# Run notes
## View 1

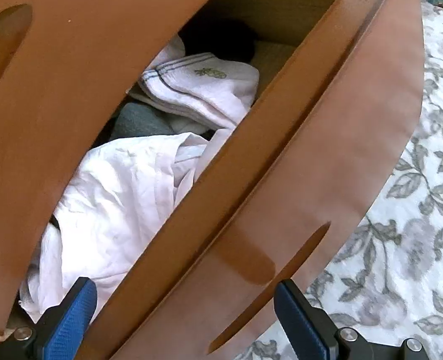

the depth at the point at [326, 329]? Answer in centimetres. around 7.2 centimeters
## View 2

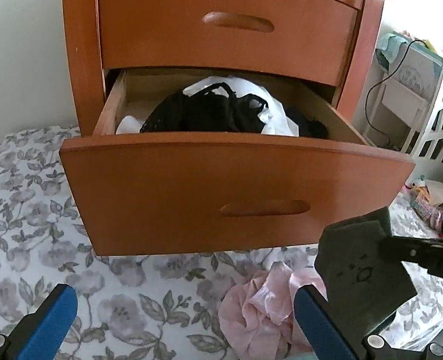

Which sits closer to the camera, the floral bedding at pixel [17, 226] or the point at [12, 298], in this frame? the point at [12, 298]
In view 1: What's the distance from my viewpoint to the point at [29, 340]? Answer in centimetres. around 5.2 centimeters
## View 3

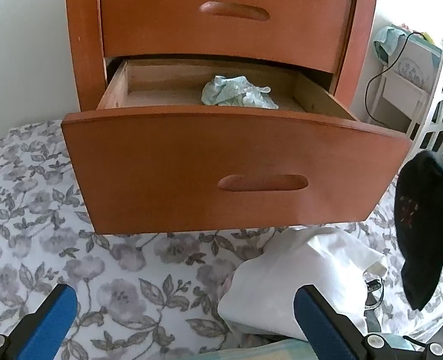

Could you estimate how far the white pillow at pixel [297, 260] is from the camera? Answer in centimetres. around 30.0 centimeters
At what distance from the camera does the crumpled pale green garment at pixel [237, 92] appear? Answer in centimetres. around 39.0 centimeters
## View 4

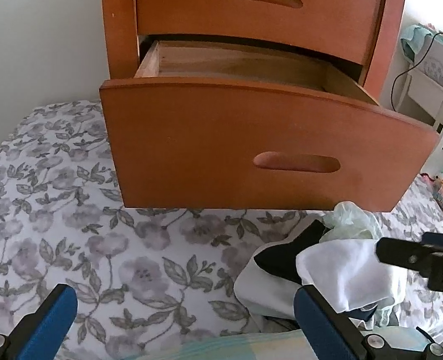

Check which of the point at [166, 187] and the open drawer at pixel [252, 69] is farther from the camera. the open drawer at pixel [252, 69]
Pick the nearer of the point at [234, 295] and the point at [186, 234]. the point at [234, 295]
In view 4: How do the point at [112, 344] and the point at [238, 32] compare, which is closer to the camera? the point at [112, 344]
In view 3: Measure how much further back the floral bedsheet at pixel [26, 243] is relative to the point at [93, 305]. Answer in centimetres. around 5.2 centimeters
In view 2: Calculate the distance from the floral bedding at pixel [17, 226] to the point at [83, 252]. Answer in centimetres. around 17.8 centimeters
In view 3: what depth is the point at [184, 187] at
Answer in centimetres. around 24.6 centimeters
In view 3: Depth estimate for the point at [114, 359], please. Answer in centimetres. around 25.4 centimeters
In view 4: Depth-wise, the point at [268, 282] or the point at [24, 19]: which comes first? the point at [268, 282]
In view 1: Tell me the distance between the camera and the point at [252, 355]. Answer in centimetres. around 25.1 centimeters
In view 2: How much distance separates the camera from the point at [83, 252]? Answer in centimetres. around 39.0 centimeters
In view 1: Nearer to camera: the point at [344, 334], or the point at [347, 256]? the point at [344, 334]
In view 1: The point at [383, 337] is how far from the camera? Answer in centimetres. around 18.7 centimeters
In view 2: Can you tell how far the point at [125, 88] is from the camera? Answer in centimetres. around 41.3 centimeters
